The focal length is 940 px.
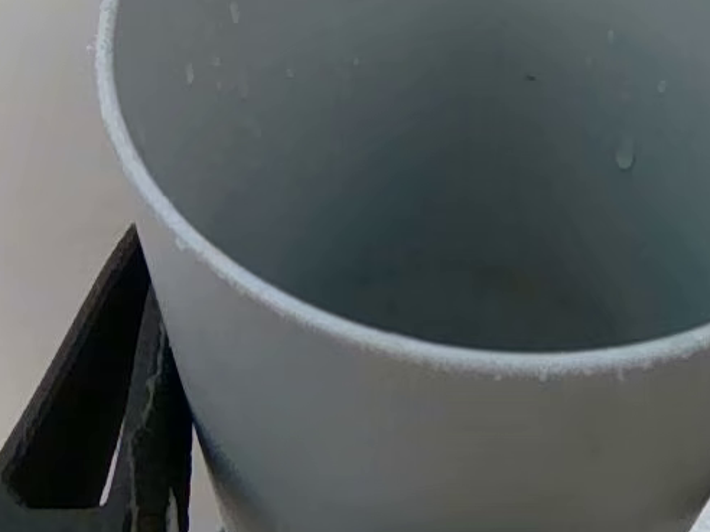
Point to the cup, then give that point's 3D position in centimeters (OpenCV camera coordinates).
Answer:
(468, 485), at (0.9, 1.7, 7.5)

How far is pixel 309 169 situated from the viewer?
126 millimetres

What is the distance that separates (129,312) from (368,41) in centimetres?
4.5

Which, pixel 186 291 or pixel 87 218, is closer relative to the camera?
pixel 186 291

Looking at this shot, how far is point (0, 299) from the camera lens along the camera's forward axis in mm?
147

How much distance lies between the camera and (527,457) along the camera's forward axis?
0.071 m

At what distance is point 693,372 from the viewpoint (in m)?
0.067

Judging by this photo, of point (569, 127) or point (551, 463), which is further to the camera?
point (569, 127)

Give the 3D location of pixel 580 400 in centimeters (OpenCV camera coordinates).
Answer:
(1.6, 0.9, 6.6)

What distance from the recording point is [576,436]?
70 millimetres

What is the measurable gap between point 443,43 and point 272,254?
36 millimetres

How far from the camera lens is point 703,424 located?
0.247ft

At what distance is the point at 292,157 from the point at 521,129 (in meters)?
0.031

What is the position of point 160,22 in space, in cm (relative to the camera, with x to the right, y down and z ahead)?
(-1.9, -2.4, 9.3)

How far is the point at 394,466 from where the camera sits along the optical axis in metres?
0.075

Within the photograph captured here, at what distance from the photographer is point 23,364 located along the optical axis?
0.156 m

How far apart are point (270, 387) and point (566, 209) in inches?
2.72

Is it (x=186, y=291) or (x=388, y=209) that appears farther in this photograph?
(x=388, y=209)
